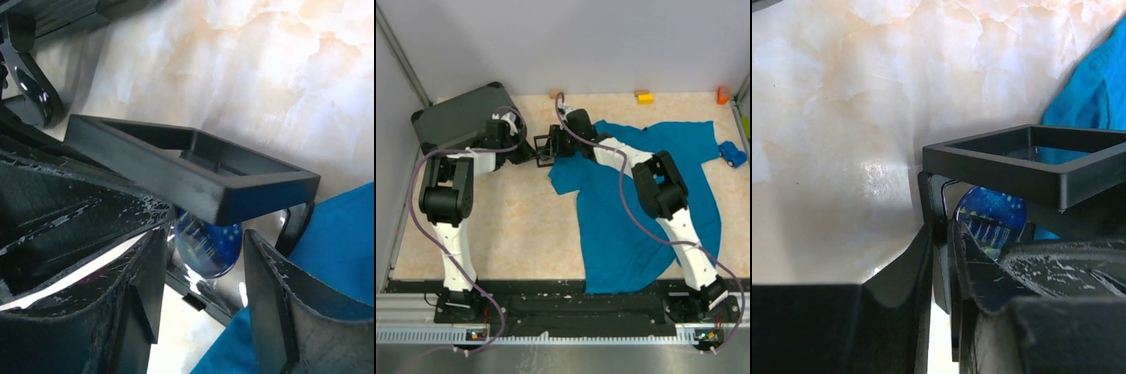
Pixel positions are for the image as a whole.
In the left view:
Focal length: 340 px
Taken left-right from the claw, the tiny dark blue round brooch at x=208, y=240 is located 0.003 meters to the right.
